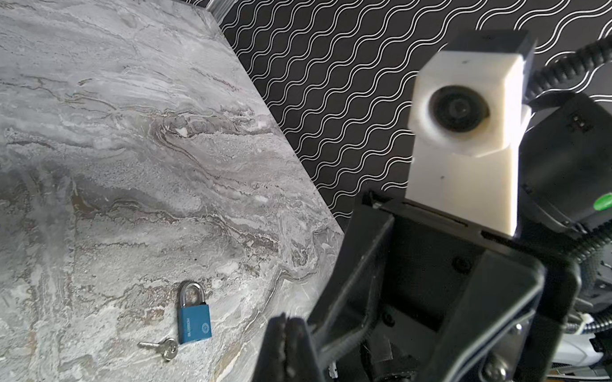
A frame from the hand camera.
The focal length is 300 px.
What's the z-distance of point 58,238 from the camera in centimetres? Maybe 29.1 cm.
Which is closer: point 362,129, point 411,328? Going with point 411,328.
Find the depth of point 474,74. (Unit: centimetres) It's about 10.5 cm away.
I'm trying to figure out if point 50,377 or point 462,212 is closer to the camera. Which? point 462,212
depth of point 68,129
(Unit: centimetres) Close to 33.9 cm.
